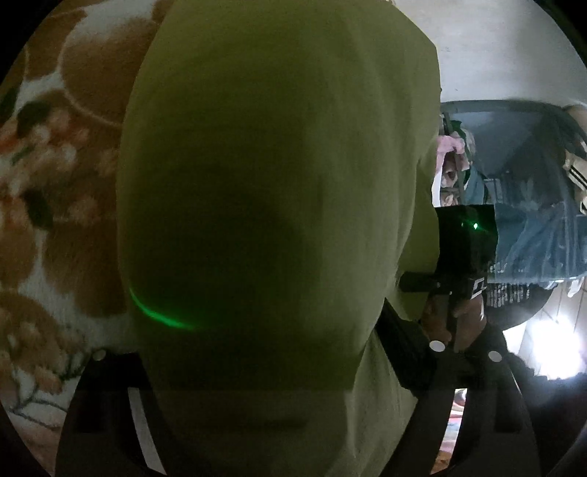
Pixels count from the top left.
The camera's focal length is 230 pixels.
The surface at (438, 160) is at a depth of 73 cm.
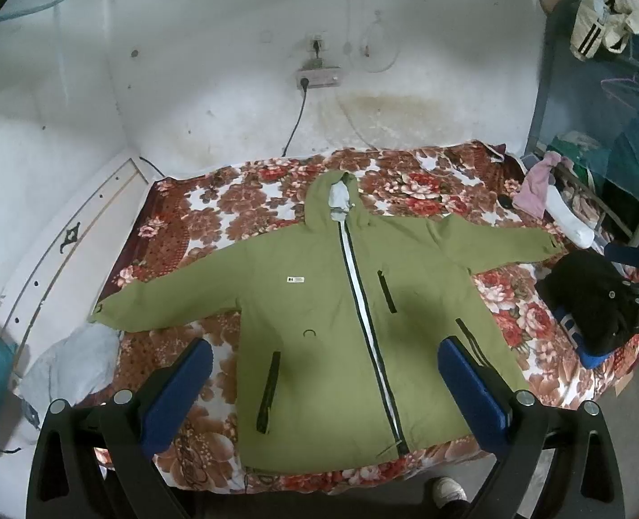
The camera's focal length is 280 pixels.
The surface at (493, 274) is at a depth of 75 cm.
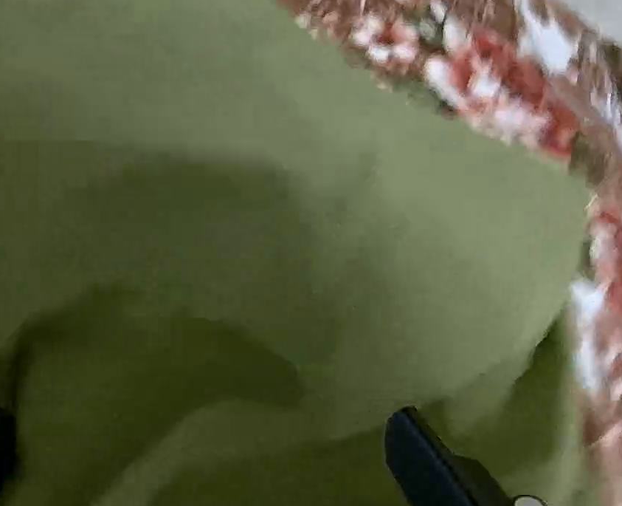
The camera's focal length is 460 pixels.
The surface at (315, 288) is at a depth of 15 cm.
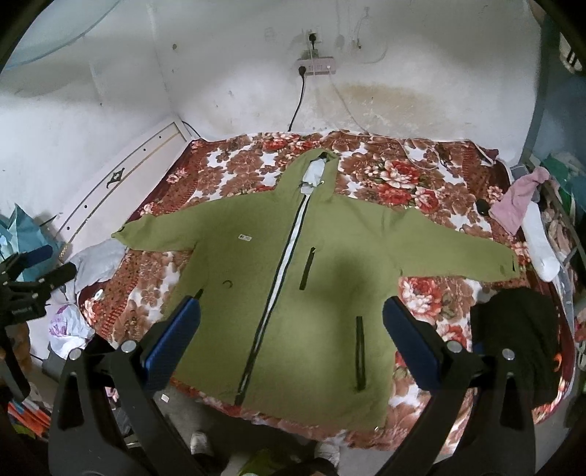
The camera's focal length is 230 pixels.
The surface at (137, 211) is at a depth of 97 cm.
